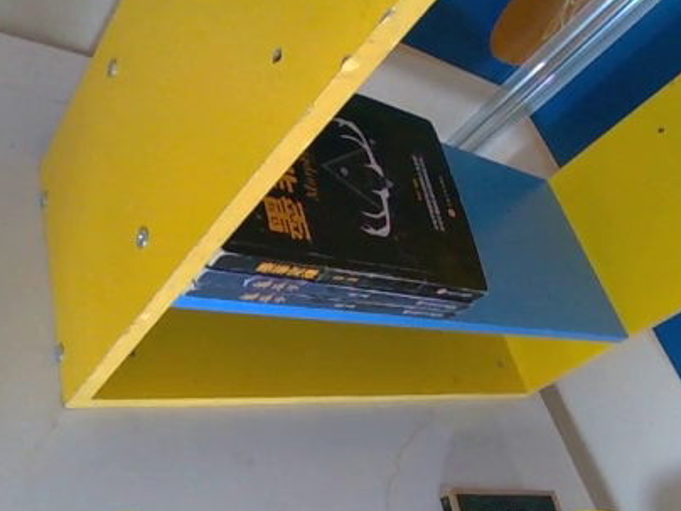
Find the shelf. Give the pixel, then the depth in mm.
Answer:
(228, 81), 303 mm

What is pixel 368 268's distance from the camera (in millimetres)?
380

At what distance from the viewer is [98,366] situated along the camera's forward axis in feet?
1.249

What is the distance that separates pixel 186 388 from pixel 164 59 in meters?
0.226

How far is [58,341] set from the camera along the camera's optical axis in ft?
1.424

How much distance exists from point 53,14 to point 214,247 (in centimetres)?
39.0

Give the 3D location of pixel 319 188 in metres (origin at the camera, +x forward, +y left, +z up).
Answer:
(0.388, 0.012, 0.038)

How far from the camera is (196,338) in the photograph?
497 mm

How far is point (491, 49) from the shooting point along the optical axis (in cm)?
81.7

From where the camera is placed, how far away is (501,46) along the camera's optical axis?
0.816 m

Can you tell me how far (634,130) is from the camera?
67.8 centimetres

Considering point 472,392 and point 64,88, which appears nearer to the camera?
point 64,88

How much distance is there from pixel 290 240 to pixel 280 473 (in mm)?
218

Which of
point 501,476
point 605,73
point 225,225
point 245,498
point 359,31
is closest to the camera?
point 359,31

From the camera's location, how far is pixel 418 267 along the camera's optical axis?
41.2 cm

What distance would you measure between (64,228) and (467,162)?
0.368 metres

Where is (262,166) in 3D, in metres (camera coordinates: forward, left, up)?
(0.275, 0.032, 0.036)

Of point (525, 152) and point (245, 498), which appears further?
point (525, 152)
